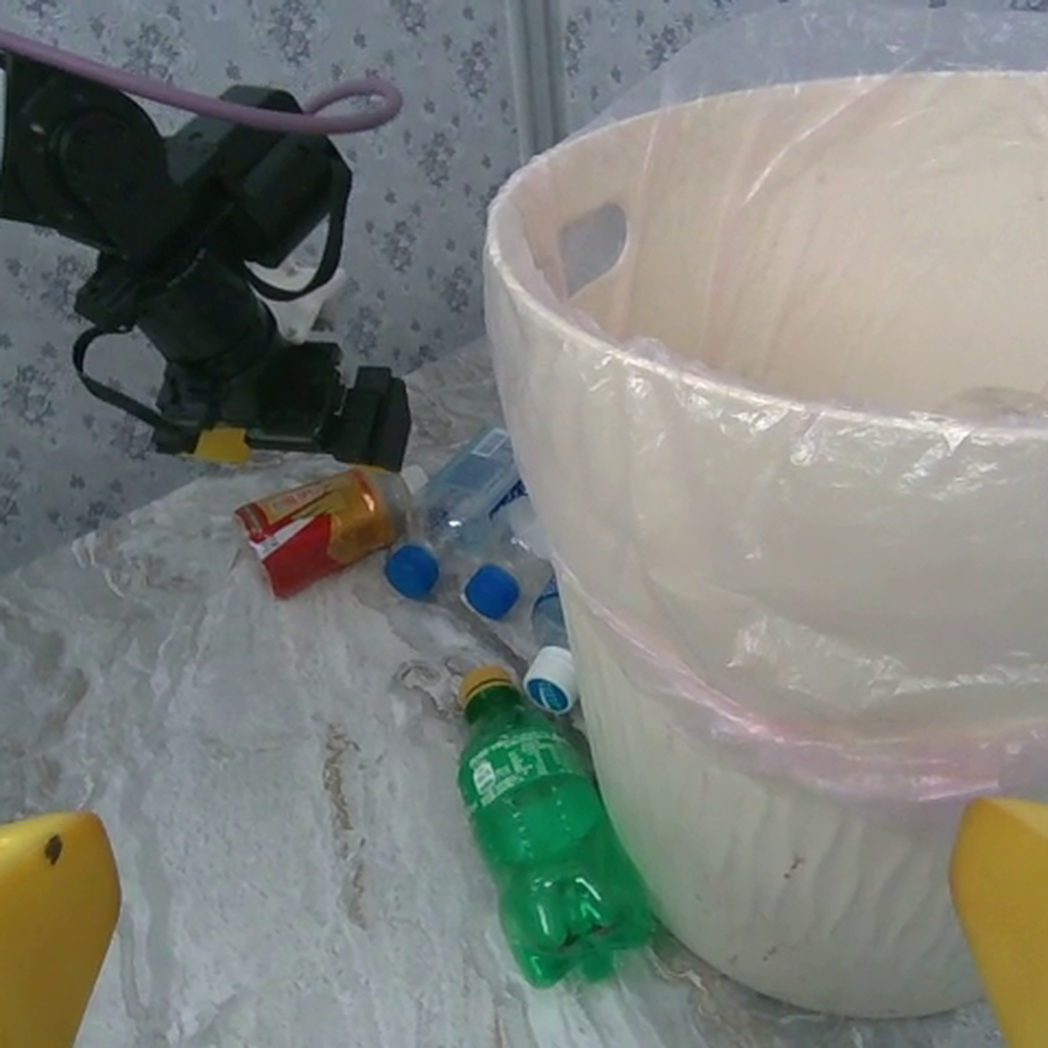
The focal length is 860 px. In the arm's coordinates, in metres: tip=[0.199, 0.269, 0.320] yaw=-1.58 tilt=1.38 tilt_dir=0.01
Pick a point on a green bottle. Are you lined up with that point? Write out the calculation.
Green bottle: pixel (553, 843)
Spot straight below the gripper: below the picture
Error right in the picture ≈ -0.015 m
Error up in the picture ≈ 0.157 m
Picture right, in the arm's axes = (cos(yaw), sin(yaw)) = (cos(-1.58), sin(-1.58)) = (-0.009, -1.000)
Picture up, in the arm's axes = (-sin(yaw), cos(yaw)) = (1.000, -0.009)
Move = error right × picture right + error up × picture up = -0.015 × (-0.009, -1.000) + 0.157 × (1.000, -0.009) = (0.157, 0.014) m
New position = tip + move = (0.199, 0.269) + (0.157, 0.014) = (0.356, 0.283) m
Length of the move = √(0.157² + 0.014²) = 0.158 m
Lined up (within 0.02 m)? 0.158 ≥ 0.02, so no
